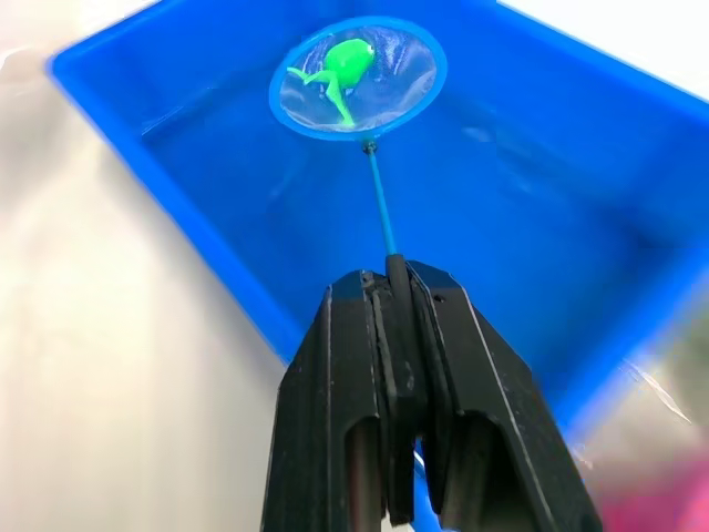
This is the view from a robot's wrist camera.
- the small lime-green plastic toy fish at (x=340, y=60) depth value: 18.7 cm.
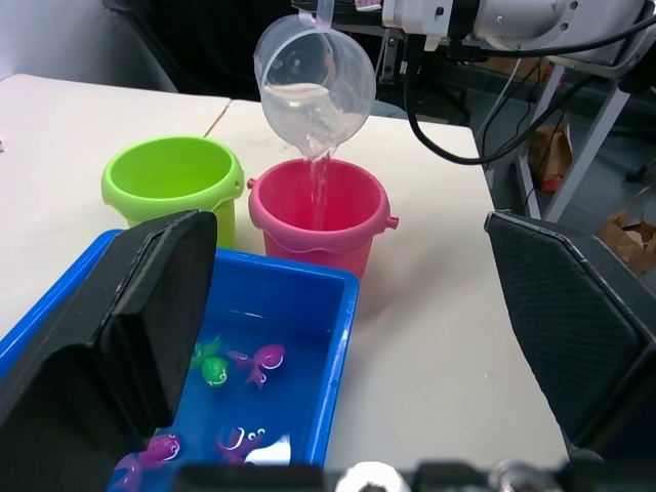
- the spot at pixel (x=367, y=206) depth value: 32.9 cm.
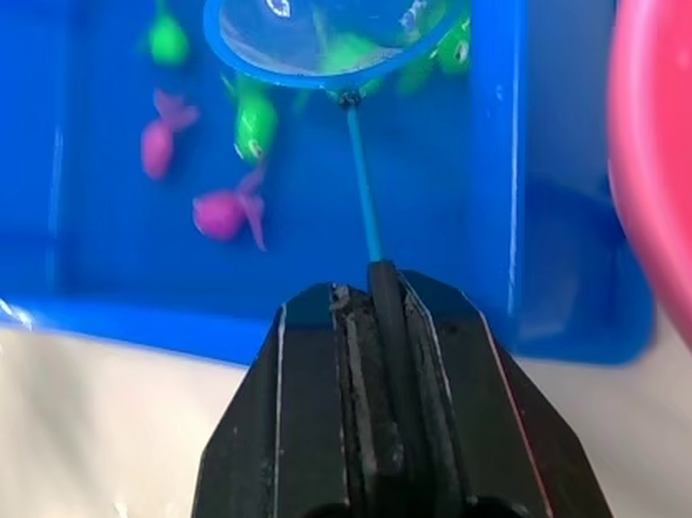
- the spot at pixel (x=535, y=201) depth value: 10.8 cm.
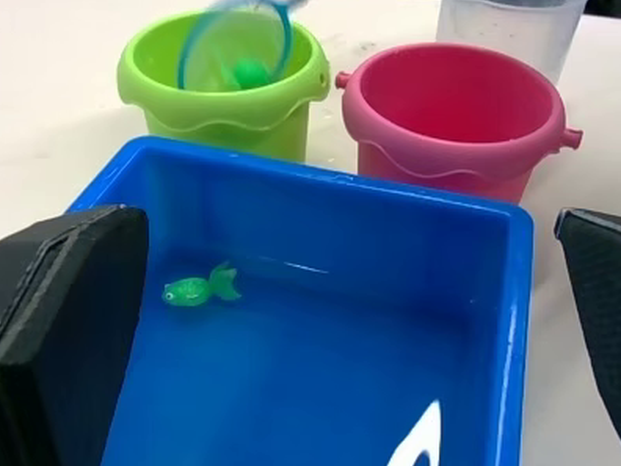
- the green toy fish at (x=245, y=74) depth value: 36.3 cm.
